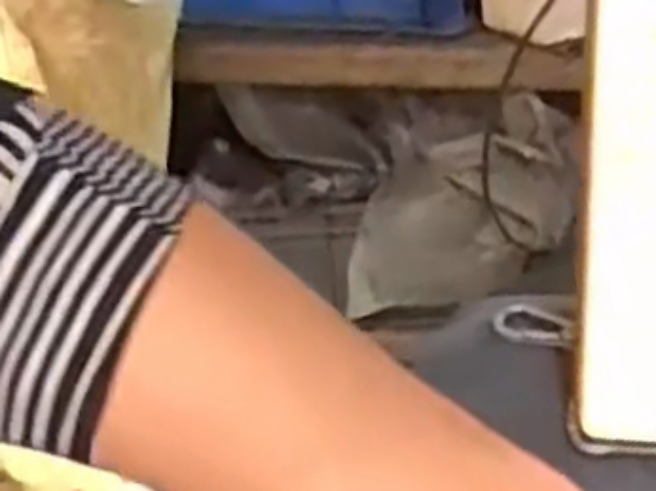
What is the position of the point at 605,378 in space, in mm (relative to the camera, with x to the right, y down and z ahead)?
(80, 38, 353)

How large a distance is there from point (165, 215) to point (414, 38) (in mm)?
908

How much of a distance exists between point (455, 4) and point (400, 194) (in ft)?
0.695

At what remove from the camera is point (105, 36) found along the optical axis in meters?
1.014

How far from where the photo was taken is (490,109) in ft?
3.938

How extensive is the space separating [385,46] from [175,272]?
90.9cm

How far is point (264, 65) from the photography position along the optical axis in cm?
119.0

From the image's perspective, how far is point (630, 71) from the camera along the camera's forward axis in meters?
0.316

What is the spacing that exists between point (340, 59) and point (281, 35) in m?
0.059

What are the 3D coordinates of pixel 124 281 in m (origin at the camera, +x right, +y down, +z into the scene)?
(-0.046, 0.008, 0.289)

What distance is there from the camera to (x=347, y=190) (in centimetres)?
130.9

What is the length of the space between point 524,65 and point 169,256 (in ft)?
3.087

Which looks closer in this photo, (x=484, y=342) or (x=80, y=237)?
(x=80, y=237)

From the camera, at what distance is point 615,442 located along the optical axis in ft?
1.172

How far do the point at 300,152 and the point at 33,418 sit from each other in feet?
3.281

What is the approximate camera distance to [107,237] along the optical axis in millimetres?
287

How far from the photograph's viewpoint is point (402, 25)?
116.3cm

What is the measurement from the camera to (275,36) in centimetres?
117.2

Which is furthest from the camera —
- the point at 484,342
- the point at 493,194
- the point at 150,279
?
the point at 493,194

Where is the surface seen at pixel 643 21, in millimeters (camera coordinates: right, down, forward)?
(80, -57, 311)

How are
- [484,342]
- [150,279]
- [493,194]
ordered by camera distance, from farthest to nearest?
[493,194], [484,342], [150,279]

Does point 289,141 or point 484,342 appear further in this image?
point 289,141
